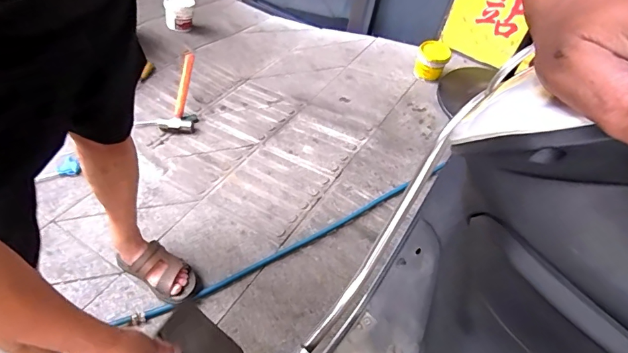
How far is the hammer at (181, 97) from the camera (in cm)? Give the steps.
Edges: (192, 52), (160, 129)
Physical size across the line of sight ~ 30.6 cm
Size in pixels = sqrt((192 - 160)**2 + (129 - 52)**2) = 83 px
Focal length ~ 420 px
Distance from the camera = focal length * physical size / size in pixels = 420 * 30.6 / 83 = 154.8 cm
